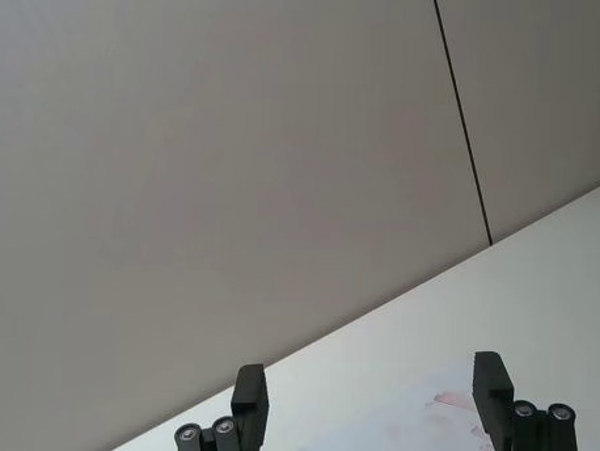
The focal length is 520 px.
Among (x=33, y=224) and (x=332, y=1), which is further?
(x=332, y=1)

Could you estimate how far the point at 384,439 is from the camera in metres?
0.354

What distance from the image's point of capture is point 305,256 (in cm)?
49.0

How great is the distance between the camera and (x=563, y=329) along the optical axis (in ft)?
1.318

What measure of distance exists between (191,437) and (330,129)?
35.7 centimetres

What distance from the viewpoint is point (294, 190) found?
1.554 ft

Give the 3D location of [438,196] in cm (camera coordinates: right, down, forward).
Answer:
(14.7, -3.1, 53.7)

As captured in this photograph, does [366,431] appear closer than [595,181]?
Yes

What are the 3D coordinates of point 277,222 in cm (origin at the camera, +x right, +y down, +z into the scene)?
(-2.0, -0.3, 47.3)

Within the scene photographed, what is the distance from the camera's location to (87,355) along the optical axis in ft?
1.411

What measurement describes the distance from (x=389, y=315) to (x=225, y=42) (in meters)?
0.289

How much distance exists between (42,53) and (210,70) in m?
0.121

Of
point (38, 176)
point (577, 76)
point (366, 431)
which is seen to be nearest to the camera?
point (366, 431)

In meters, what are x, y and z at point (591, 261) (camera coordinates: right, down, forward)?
(0.282, 0.035, 0.478)

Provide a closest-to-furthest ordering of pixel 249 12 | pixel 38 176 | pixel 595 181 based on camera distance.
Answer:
pixel 38 176 < pixel 249 12 < pixel 595 181

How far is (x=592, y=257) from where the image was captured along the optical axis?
0.484 metres

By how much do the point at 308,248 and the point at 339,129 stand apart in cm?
11.6

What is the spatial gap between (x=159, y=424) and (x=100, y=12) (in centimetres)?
33.8

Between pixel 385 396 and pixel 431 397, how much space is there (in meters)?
0.035

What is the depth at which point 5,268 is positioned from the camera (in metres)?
0.397

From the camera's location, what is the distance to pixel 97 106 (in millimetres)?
401

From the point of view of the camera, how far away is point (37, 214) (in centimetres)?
39.9

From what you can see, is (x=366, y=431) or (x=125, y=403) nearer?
(x=366, y=431)
